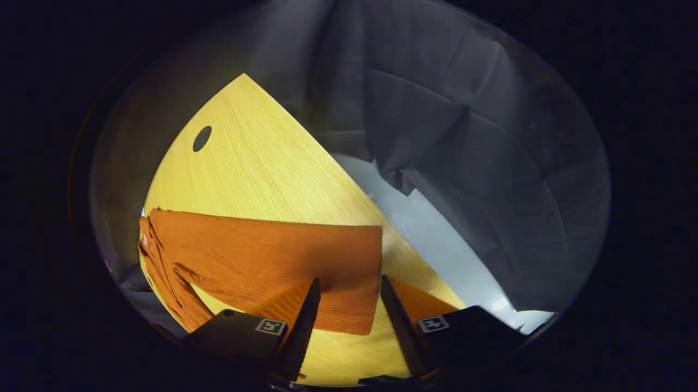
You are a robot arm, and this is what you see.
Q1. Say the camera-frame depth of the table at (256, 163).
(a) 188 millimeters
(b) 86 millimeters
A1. (a) 188 millimeters

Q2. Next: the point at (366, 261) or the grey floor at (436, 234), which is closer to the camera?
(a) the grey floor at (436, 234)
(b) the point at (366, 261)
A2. (b) the point at (366, 261)

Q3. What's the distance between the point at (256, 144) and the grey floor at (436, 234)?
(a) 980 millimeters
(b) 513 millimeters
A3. (a) 980 millimeters

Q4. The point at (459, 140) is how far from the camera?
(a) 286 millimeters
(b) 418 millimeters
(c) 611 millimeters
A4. (b) 418 millimeters

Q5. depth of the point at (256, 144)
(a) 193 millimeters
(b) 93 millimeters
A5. (a) 193 millimeters

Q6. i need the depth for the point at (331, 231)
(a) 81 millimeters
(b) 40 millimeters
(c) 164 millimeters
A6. (c) 164 millimeters

